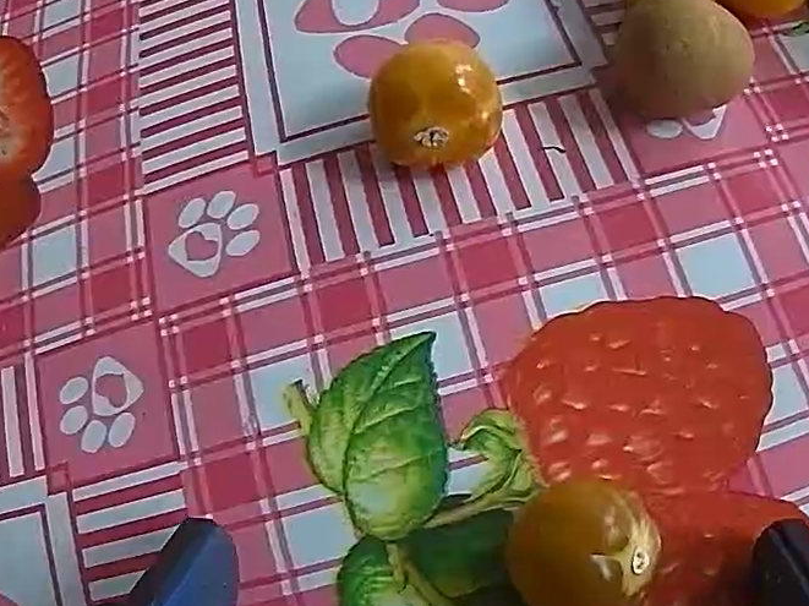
> Scanning the image like a line of English text, which would you come to first, the small orange tomato at (436, 96) or the round brown fruit at (681, 52)?
the small orange tomato
> Which way, right or left in the camera view, would the small orange tomato at (436, 96) need to slide to close the horizontal gap with the round brown fruit at (681, 52)?
right
